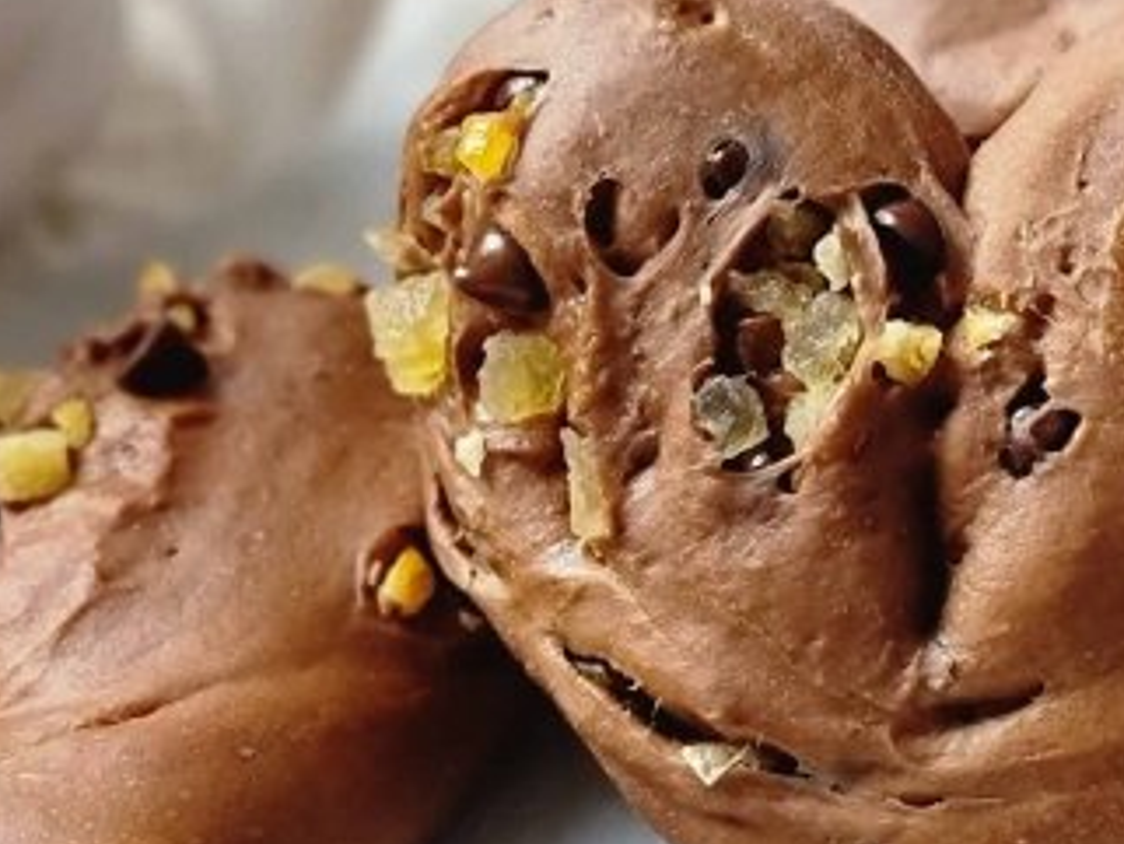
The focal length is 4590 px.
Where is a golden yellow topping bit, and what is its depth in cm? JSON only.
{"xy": [414, 330], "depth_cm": 41.2}
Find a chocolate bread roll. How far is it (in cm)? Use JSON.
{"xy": [964, 436], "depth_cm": 39.3}
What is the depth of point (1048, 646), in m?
0.39
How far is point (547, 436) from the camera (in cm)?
40.2
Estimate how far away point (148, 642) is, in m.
0.41
